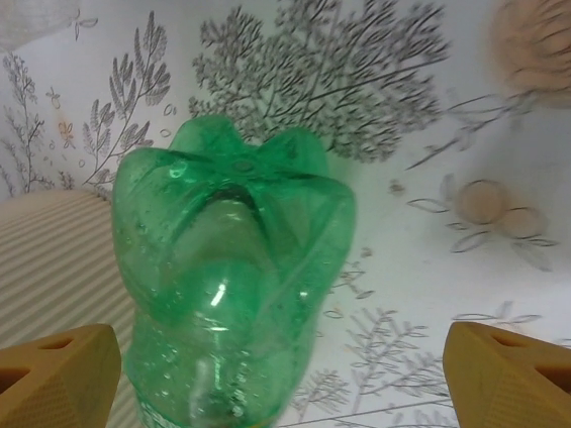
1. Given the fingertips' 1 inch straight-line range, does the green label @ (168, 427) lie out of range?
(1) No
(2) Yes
(2)
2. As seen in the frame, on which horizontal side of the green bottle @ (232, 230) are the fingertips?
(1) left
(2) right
(2)
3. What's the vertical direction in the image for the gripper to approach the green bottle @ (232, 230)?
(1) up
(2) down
(1)
